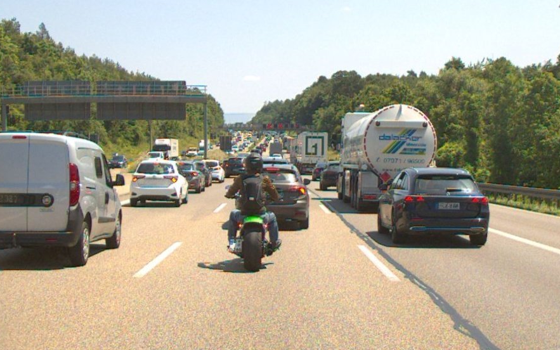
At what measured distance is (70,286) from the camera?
41.4 feet

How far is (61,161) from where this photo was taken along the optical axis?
1448 centimetres

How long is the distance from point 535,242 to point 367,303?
10215 millimetres

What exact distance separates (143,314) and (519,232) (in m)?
15.2

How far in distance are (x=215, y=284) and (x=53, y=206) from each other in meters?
2.88

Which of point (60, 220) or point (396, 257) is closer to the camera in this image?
point (60, 220)

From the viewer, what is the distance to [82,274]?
46.5 feet

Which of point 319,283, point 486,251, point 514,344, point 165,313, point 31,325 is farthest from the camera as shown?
point 486,251

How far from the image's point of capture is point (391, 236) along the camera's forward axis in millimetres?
22123

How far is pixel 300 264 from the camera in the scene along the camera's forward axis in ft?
51.4

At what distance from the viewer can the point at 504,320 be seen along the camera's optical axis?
10.3m

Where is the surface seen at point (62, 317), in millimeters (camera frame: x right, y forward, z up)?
(-2172, 10301, -1355)

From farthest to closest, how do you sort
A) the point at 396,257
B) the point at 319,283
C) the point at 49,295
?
the point at 396,257 > the point at 319,283 > the point at 49,295

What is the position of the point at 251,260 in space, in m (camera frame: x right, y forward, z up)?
(-0.40, 14.52, -1.15)

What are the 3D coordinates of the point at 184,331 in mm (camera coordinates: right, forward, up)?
(-869, 9350, -1354)

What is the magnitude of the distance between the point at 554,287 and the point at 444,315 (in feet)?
9.90

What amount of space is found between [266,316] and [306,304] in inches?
39.8

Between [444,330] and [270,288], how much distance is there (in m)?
3.58

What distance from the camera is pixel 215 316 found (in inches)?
406

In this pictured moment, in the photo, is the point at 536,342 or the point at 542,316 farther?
the point at 542,316

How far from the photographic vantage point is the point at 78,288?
12.6 meters

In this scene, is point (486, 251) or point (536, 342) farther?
point (486, 251)

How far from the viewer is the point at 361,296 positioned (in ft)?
39.3
